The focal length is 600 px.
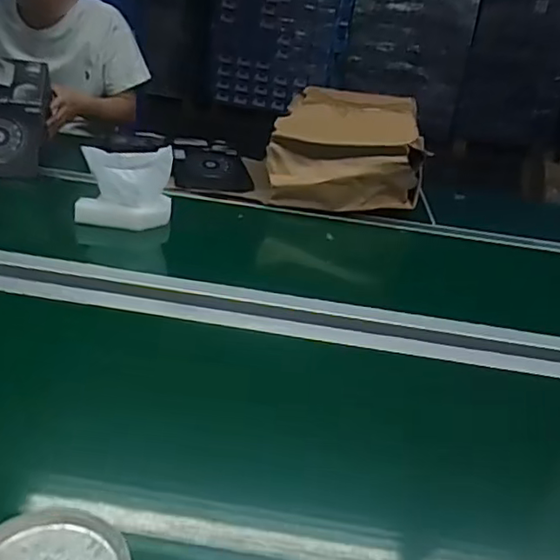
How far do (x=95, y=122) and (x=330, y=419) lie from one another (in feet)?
3.957

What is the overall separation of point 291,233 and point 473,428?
595 mm

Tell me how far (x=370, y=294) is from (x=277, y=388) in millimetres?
432

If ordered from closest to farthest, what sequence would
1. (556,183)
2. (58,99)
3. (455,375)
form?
(455,375)
(58,99)
(556,183)

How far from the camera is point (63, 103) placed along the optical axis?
143.8 centimetres

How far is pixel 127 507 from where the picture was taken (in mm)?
557

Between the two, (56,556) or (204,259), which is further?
(204,259)

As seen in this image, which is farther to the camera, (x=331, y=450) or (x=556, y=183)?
(x=556, y=183)

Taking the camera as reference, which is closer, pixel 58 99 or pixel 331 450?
pixel 331 450

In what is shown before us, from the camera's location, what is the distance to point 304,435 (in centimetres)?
91.3

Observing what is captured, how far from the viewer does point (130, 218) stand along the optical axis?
1.113 metres

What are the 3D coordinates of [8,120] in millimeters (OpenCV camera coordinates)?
(-575, -338, 1268)

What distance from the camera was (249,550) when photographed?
0.529m

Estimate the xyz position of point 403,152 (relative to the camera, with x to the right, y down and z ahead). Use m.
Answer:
(0.248, -0.257, 1.209)

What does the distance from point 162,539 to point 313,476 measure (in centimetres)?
40.7

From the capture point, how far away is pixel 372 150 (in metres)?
1.226

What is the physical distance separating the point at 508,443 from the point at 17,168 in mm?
1069

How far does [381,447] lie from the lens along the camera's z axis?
870 mm

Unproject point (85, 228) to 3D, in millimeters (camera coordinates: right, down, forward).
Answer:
(-354, -94, 1091)

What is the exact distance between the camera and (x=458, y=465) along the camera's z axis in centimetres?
80.2

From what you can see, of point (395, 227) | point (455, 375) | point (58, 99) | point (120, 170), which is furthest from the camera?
point (58, 99)

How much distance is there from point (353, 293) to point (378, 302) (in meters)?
0.058

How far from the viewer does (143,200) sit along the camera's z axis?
3.649ft
